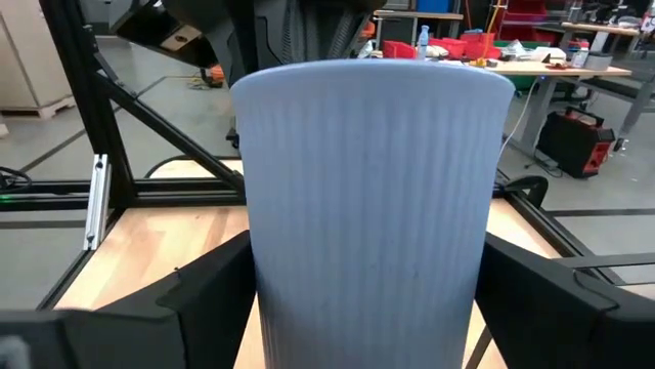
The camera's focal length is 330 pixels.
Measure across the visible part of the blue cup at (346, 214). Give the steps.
Real span ≈ 5.9 cm
Endpoints: (249, 214), (487, 214)
Apparent span = 487 − 249 = 238 px
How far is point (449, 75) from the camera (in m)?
0.063
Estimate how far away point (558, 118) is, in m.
2.656
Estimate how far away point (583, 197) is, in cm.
233.0
